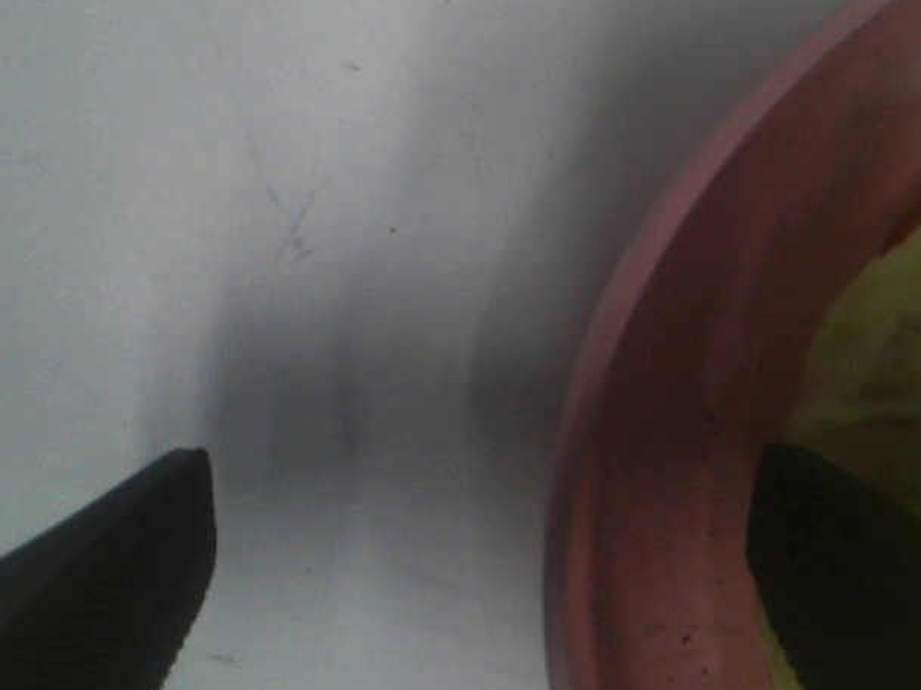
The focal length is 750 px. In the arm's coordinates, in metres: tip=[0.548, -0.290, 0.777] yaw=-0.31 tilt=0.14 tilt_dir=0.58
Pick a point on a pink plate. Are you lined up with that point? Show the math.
Pink plate: at (664, 425)
Going straight down, the gripper lands at: (471, 442)
Error right in the image ≈ 0.031 m
Error up in the image ≈ 0.008 m
Image right, in the arm's axes = (cos(yaw), sin(yaw)) = (cos(-0.31), sin(-0.31)) = (0.952, -0.305)
Image up, in the arm's axes = (-sin(yaw), cos(yaw)) = (0.305, 0.952)
Move = error right * image right + error up * image up = 0.031 * (0.952, -0.305) + 0.008 * (0.305, 0.952) = (0.032, -0.002) m
New position = tip + move = (0.548, -0.290) + (0.032, -0.002) = (0.580, -0.292) m
Distance to move = sqrt(0.032^2 + (-0.002)^2) = 0.032 m
Lined up (within 0.02 m)? 0.032 >= 0.02, so no
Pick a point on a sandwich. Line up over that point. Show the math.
Sandwich: at (893, 351)
Going straight down, the gripper lands at: (471, 442)
Error right in the image ≈ 0.063 m
Error up in the image ≈ 0.024 m
Image right, in the arm's axes = (cos(yaw), sin(yaw)) = (cos(-0.31), sin(-0.31)) = (0.952, -0.305)
Image up, in the arm's axes = (-sin(yaw), cos(yaw)) = (0.305, 0.952)
Move = error right * image right + error up * image up = 0.063 * (0.952, -0.305) + 0.024 * (0.305, 0.952) = (0.067, 0.004) m
New position = tip + move = (0.548, -0.290) + (0.067, 0.004) = (0.615, -0.286) m
Distance to move = sqrt(0.067^2 + 0.004^2) = 0.067 m
Lined up already (within 0.02 m)? 0.067 >= 0.02, so no
